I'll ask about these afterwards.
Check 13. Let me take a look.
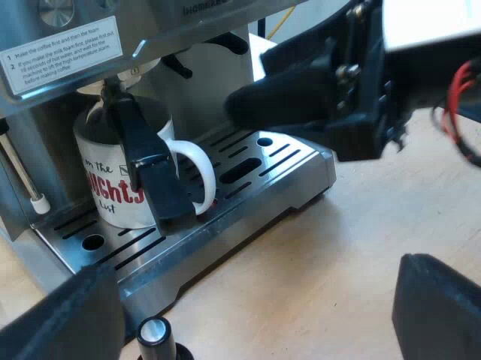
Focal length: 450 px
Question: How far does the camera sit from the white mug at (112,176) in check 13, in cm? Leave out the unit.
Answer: 37.4

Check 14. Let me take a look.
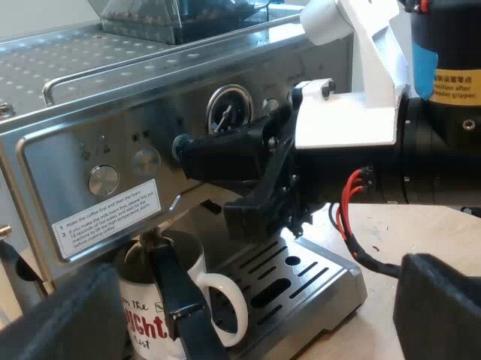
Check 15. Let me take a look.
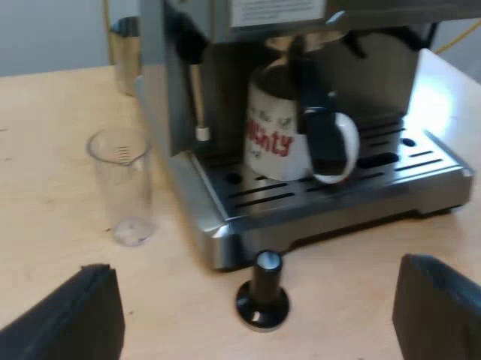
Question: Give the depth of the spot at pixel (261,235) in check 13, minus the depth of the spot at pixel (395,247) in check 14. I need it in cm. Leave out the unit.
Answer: -14.5

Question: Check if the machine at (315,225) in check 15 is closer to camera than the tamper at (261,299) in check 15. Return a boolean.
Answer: False

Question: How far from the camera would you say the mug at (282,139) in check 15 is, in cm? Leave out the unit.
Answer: 42.7

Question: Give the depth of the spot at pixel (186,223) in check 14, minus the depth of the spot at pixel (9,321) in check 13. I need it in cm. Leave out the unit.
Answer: 7.9

